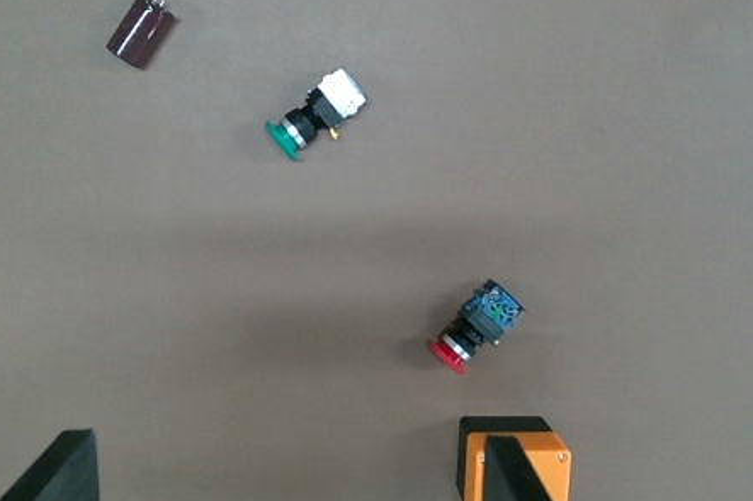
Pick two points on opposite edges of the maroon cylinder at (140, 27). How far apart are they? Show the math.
True span: about 3.1 cm
Opposite edges: (125, 18), (160, 41)
Span in the image = sqrt((160 - 125)^2 + (41 - 18)^2) = 42 px
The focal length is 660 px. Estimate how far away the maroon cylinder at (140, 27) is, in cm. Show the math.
Depth = focal length * true span / span in the image = 660 * 3.1 / 42 = 48.7 cm
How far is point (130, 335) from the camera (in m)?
0.560
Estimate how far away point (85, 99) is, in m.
0.532
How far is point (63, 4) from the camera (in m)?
0.521
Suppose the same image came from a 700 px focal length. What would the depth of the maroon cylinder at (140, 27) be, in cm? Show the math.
Depth = focal length * true span / span in the image = 700 * 3.1 / 42 = 51.7 cm
